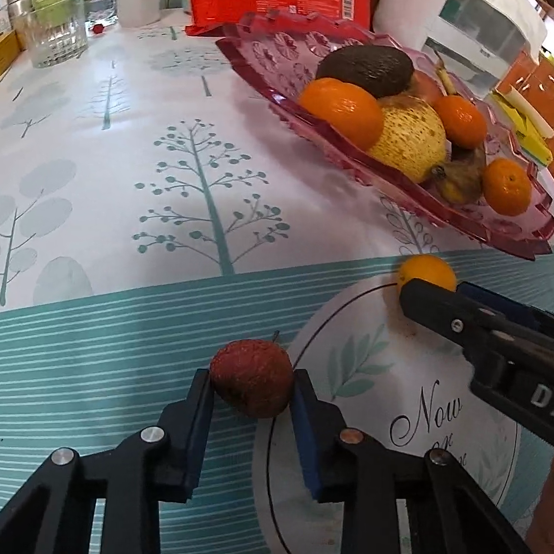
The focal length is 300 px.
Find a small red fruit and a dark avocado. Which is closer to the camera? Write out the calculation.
Small red fruit: pixel (252, 374), depth ≈ 10.5 cm
Dark avocado: pixel (383, 71), depth ≈ 14.8 cm
Comparison: 10.5 < 14.8
Answer: small red fruit
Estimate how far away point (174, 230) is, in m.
0.154
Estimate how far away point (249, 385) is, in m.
0.105
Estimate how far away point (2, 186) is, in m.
0.150
